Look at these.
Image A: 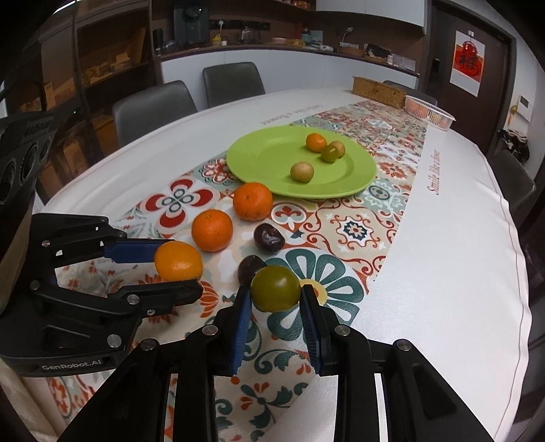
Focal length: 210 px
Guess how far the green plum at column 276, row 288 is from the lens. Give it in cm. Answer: ~11.1 cm
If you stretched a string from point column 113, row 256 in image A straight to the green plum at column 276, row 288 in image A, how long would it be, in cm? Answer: ~11.5 cm
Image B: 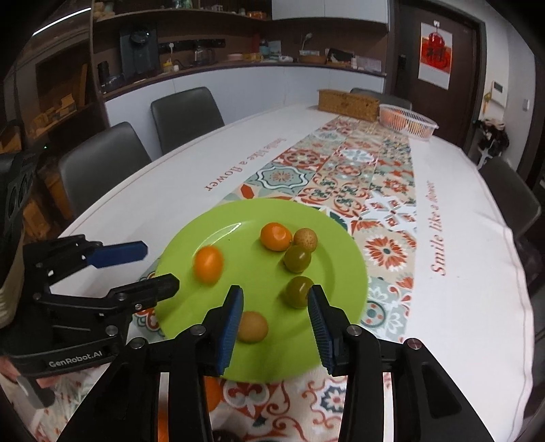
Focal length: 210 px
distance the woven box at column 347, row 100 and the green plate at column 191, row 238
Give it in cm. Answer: ~80.6 cm
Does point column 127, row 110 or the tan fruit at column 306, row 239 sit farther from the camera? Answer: point column 127, row 110
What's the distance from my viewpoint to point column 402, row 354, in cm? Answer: ~6.3 cm
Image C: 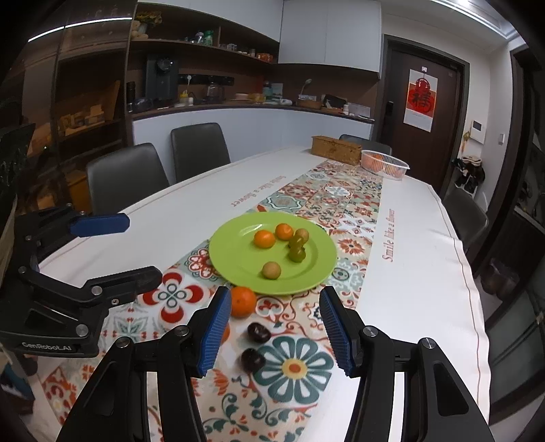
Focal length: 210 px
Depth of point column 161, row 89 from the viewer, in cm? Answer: ~103.2 cm
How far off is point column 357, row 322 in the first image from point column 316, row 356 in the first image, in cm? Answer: ~9.3 cm
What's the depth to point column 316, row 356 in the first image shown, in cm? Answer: ~7.2 cm
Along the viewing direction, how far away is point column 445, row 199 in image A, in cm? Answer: ~26.1 cm
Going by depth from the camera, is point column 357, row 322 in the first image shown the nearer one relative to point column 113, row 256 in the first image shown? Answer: no
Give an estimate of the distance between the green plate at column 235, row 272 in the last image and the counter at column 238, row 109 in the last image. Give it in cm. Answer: ~143.1 cm
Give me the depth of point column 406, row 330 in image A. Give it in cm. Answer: ~13.9 cm
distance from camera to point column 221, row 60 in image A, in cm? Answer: ~84.6 cm
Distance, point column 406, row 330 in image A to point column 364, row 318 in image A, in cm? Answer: ~4.2 cm
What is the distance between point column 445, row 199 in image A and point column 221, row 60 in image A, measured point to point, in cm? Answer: ~123.0 cm
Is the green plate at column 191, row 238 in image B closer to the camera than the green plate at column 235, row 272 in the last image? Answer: yes
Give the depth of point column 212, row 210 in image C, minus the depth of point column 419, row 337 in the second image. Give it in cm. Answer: 32.3 cm
